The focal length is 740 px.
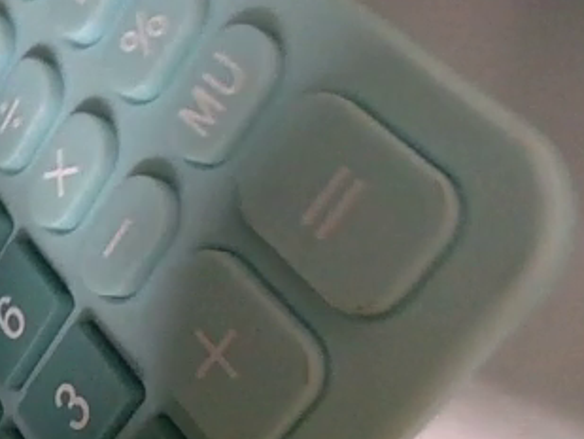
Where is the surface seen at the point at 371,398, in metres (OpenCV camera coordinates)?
(0.008, 0.018, 0.072)

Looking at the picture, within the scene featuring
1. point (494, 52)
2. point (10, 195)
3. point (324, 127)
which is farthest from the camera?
point (494, 52)

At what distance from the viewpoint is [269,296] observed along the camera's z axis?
0.256 feet

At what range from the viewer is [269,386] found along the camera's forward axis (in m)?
0.077

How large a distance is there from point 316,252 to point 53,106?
42mm

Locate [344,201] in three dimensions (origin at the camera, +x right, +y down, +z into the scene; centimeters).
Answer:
(0.5, -0.2, 7.5)

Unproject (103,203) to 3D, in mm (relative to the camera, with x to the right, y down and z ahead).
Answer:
(-23, -2, 89)

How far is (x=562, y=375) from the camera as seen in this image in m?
0.129

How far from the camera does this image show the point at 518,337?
13.2cm

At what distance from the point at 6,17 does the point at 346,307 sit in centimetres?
6.3

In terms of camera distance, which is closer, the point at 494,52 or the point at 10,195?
the point at 10,195

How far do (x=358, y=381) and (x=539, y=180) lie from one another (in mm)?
25

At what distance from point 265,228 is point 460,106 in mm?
23

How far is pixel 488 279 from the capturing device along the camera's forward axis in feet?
0.224

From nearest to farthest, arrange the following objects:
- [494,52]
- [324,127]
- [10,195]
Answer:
[324,127] < [10,195] < [494,52]

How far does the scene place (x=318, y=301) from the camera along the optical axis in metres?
0.076

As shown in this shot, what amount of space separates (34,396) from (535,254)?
6.4 cm

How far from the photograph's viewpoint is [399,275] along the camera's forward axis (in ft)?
0.235

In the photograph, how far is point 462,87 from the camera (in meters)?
0.072

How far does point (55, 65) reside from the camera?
9.5cm

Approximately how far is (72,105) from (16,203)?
0.016m

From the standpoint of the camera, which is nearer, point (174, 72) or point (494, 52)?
point (174, 72)
